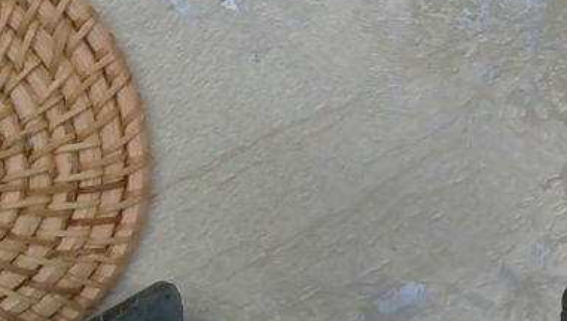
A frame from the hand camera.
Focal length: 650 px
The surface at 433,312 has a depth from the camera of 0.190 meters.
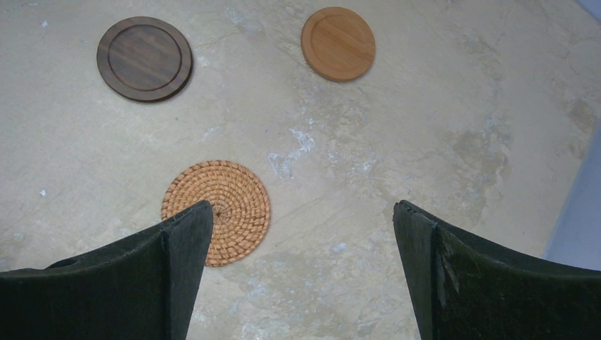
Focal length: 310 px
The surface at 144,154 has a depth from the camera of 0.308 meters.
